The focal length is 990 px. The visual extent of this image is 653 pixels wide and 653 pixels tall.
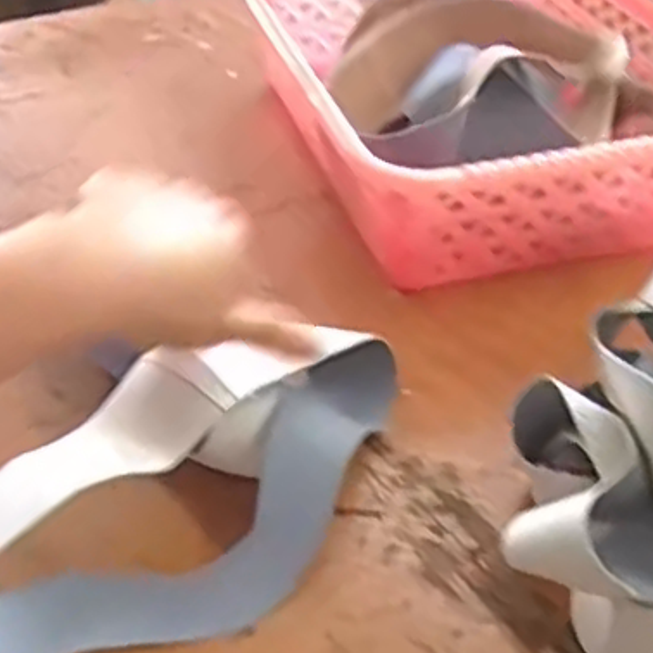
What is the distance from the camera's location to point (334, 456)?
0.51 meters

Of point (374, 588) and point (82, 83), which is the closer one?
point (374, 588)

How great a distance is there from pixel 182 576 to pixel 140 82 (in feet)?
1.79

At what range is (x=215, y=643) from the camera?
1.558 ft

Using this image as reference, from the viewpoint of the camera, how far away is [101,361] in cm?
59.9

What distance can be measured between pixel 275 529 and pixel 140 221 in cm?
18.9

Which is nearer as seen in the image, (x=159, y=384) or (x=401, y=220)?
(x=159, y=384)

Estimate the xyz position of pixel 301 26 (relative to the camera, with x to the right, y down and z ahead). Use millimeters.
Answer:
(-23, -277, 897)

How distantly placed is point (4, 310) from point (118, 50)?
0.66 m

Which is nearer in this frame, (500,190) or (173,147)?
(500,190)

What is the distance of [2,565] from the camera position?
1.632 ft

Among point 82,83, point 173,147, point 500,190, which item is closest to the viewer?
point 500,190

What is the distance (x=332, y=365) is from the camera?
0.56m

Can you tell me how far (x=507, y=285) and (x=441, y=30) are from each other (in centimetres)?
21.0

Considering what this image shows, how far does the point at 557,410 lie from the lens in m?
0.49

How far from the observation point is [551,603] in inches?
19.55

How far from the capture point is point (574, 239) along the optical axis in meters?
0.67

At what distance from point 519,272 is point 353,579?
0.27 m

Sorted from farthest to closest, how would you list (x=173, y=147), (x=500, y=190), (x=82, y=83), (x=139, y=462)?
(x=82, y=83) > (x=173, y=147) > (x=500, y=190) > (x=139, y=462)

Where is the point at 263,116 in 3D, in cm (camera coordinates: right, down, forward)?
(-5.5, -18.2, 84.9)

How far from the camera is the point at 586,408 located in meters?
0.47

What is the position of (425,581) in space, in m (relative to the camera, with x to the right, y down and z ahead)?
(0.049, 0.126, 0.507)
